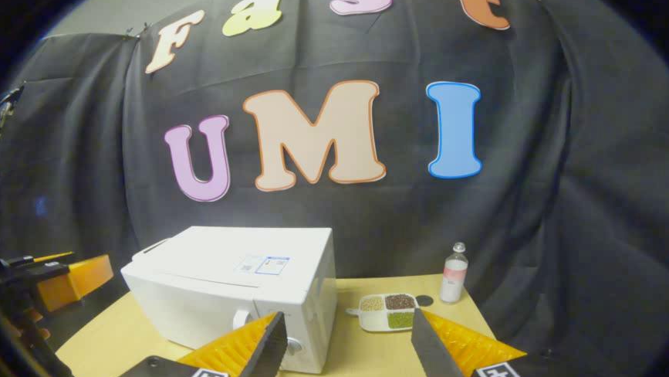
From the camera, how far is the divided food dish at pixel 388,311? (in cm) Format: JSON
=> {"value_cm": 54.3}
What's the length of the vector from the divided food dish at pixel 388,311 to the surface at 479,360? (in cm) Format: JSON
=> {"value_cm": 55.5}
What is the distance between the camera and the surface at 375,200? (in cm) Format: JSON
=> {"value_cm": 67.9}
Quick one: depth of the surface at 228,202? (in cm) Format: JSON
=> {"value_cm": 72.6}
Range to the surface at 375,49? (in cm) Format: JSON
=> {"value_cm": 58.3}
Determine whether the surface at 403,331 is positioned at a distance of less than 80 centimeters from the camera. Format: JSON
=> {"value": true}
